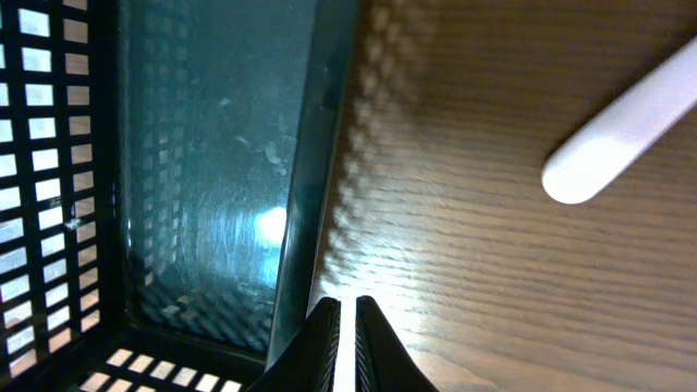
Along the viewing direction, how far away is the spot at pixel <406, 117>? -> The spot at pixel <406, 117> sits about 149 mm away.
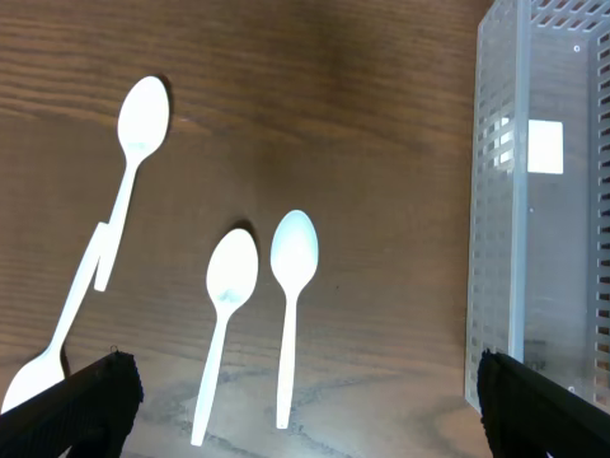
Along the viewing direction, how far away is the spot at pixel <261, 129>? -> The spot at pixel <261, 129> sits about 335 mm away.
